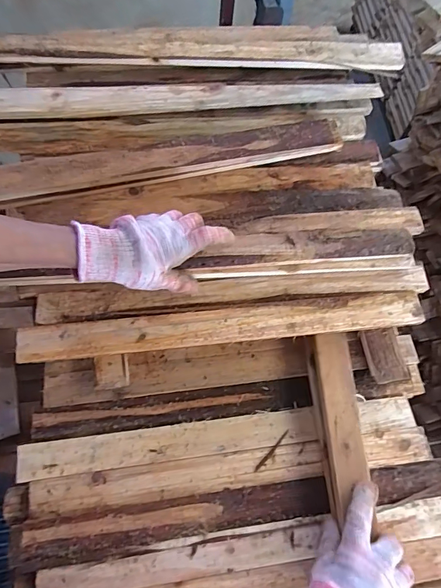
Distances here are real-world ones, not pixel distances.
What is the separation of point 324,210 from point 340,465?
32.9cm

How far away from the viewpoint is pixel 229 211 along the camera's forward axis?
1.795 ft

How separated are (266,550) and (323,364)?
0.22 m

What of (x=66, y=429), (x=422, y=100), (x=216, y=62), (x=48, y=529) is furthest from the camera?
(x=422, y=100)

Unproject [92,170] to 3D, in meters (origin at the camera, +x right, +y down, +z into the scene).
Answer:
(-0.166, -0.160, 0.520)

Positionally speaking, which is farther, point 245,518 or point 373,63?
point 373,63

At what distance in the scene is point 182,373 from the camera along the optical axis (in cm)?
52.5

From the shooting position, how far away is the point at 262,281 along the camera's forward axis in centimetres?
51.1

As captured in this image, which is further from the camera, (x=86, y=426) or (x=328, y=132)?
(x=328, y=132)

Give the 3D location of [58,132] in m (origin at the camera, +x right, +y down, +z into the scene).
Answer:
(-0.228, -0.227, 0.563)

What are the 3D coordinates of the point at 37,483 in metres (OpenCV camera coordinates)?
(-0.212, 0.219, 0.463)

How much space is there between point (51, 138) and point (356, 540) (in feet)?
2.03

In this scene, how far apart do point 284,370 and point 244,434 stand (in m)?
0.10

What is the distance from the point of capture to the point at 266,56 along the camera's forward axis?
0.60 meters

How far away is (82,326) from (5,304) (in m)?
1.05

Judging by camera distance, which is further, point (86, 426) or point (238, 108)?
point (238, 108)

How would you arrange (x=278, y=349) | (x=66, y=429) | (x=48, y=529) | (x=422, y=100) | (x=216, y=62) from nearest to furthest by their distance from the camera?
(x=48, y=529) → (x=66, y=429) → (x=278, y=349) → (x=216, y=62) → (x=422, y=100)

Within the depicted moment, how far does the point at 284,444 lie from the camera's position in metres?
0.50

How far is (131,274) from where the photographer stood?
0.43 meters

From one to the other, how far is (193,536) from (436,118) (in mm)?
1356

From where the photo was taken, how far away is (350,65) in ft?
2.03

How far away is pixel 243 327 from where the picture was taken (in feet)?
1.60

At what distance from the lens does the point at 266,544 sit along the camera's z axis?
1.505 feet
